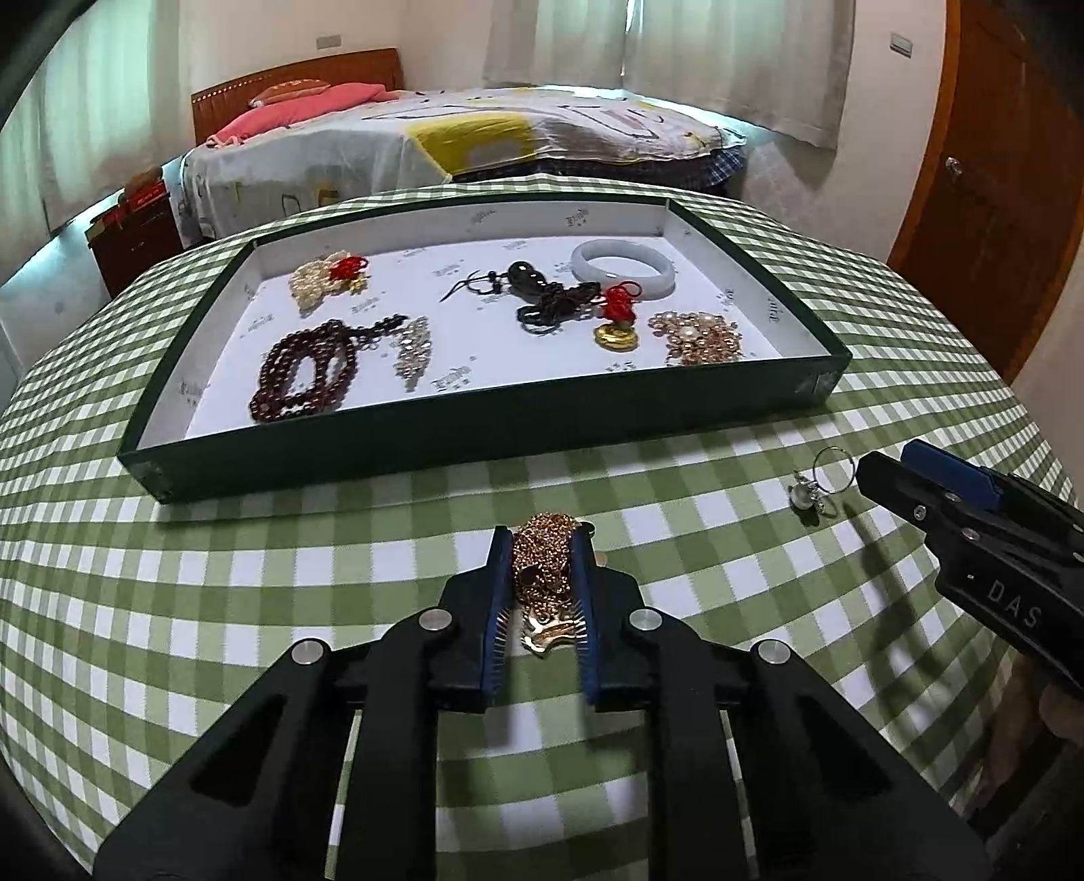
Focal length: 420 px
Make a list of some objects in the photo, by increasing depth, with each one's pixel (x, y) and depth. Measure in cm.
silver brooch: [413, 341], 19.0 cm
gold pendant: [610, 336], 19.8 cm
black cord necklace: [554, 303], 20.5 cm
white jade bangle: [656, 287], 23.1 cm
bed: [417, 139], 40.3 cm

